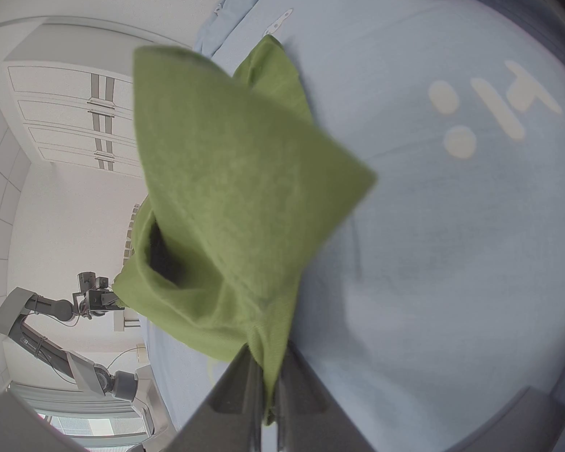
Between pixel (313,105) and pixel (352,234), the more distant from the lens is pixel (313,105).
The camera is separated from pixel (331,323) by 2.5 inches.
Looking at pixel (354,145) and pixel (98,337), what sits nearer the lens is pixel (354,145).
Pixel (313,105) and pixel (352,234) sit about 2.9 inches from each other.
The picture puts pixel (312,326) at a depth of 2.8 inches.
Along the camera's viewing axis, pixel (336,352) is 2.4 inches out.
